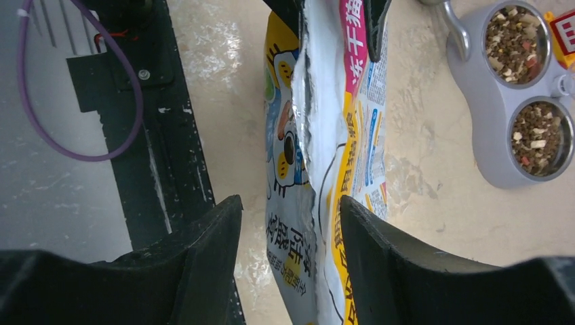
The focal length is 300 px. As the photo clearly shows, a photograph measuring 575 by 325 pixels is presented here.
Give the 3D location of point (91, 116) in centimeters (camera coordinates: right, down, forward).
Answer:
(-24.7, -6.1, 35.8)

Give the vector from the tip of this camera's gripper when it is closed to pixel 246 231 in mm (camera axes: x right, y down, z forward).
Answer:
(-63, 64, 261)

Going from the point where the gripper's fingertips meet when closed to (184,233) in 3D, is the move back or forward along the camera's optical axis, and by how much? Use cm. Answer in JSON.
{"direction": "back", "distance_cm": 5.6}

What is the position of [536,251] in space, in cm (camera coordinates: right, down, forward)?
(43.8, 15.3, 52.4)

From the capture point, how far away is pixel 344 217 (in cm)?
13.3

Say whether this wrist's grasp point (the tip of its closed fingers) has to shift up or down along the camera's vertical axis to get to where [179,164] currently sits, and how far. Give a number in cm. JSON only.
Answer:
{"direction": "up", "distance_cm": 2.8}

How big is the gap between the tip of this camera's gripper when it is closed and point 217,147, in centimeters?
27.5

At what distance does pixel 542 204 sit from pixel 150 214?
0.653 meters

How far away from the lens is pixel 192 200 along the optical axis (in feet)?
1.277

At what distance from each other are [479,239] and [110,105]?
1.949 ft

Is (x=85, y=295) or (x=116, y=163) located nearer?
(x=85, y=295)

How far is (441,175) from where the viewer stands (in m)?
0.478

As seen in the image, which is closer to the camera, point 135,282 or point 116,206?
point 135,282

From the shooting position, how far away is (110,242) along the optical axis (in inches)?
14.33

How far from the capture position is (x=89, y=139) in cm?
35.8

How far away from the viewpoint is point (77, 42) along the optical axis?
0.353m

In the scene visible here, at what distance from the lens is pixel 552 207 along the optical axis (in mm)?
532

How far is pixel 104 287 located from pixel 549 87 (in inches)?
24.45

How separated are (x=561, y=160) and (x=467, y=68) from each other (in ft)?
0.718

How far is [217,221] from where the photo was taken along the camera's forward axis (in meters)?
0.105

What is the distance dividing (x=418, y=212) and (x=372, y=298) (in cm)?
42.4

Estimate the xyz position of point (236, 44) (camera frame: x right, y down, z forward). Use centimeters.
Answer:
(-7.8, -16.8, 40.2)

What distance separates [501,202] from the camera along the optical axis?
50.6cm

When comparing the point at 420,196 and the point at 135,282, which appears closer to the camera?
the point at 135,282

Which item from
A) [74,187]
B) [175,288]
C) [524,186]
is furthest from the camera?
[524,186]

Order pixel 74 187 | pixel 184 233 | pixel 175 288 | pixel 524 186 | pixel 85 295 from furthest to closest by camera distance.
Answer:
pixel 524 186, pixel 74 187, pixel 184 233, pixel 175 288, pixel 85 295

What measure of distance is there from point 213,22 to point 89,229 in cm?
31.0
